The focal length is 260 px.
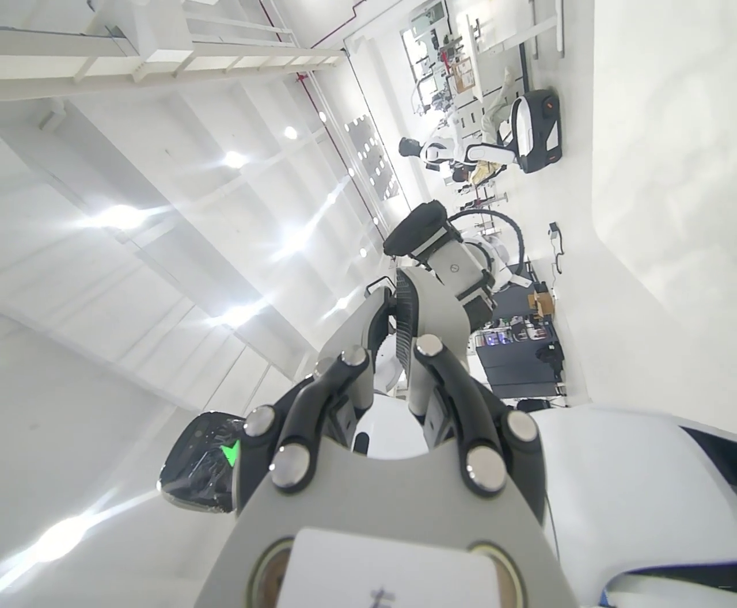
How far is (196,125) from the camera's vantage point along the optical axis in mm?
4424

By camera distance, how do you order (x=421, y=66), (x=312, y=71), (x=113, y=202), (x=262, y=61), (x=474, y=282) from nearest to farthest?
(x=474, y=282) < (x=113, y=202) < (x=262, y=61) < (x=421, y=66) < (x=312, y=71)

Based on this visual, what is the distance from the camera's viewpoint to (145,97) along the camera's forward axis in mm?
3917

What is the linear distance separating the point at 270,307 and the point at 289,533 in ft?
18.200

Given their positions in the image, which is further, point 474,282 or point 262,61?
point 262,61

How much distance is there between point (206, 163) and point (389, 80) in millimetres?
4667

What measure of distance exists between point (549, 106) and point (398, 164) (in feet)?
17.458

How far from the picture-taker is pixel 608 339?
252.9 cm

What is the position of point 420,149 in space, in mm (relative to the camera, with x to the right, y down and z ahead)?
(329, -1483, 2817)

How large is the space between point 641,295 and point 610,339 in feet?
3.026

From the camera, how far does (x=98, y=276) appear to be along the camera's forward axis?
3250 millimetres

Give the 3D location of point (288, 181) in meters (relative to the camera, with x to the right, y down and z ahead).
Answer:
(-2.278, -2.298, 5.676)

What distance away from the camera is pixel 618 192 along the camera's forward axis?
0.418 m

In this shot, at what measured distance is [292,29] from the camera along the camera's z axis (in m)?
6.163

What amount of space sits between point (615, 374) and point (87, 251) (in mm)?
6227

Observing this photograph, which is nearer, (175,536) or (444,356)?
(444,356)

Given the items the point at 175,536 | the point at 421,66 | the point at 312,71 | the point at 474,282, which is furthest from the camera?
the point at 312,71

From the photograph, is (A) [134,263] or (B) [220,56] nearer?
(A) [134,263]

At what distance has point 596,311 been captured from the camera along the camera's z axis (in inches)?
104.20

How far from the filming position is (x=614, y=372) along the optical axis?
2.594m

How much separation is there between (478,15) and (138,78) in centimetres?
517.0

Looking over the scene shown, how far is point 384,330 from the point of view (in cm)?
11.2

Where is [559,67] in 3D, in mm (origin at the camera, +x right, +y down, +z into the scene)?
(1394, -1788, 2116)
